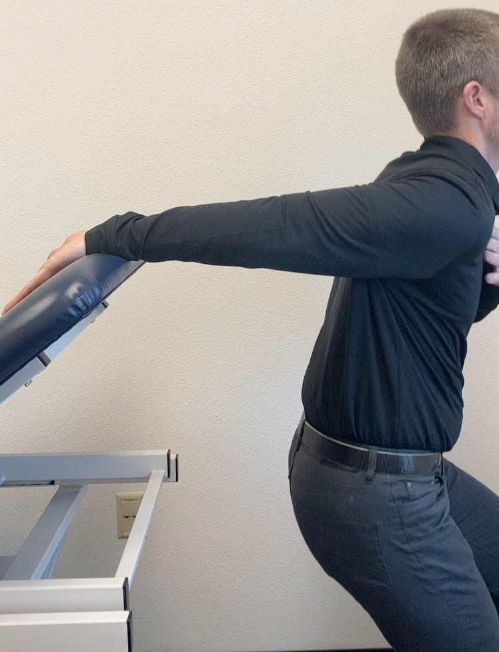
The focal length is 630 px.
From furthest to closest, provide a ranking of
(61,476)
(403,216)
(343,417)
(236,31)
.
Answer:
1. (236,31)
2. (61,476)
3. (343,417)
4. (403,216)

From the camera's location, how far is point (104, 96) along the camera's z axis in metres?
1.50

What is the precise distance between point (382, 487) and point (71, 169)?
3.52 ft

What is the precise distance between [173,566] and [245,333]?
65 centimetres

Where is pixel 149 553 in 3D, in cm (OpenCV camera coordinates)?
(-26, 60, 165)

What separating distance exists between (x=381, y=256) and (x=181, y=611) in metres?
1.27

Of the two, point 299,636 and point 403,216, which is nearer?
point 403,216

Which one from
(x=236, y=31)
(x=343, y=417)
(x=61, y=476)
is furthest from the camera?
(x=236, y=31)

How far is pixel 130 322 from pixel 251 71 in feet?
2.23

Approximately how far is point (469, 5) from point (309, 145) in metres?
0.53

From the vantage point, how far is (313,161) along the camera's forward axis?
61.3 inches

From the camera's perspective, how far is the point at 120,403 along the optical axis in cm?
160

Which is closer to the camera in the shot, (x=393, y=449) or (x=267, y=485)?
(x=393, y=449)

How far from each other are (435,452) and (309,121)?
926mm

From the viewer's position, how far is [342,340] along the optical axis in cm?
94

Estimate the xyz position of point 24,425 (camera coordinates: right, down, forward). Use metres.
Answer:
(-0.57, 0.25, 1.60)

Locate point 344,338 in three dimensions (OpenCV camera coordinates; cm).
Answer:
(14, 2, 94)

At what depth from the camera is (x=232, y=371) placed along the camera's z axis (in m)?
1.60

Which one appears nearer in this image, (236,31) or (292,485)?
(292,485)

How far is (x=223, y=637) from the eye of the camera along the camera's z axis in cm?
169

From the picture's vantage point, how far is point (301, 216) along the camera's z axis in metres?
0.78

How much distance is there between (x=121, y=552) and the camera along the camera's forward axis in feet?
5.37

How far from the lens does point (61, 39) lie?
148 centimetres
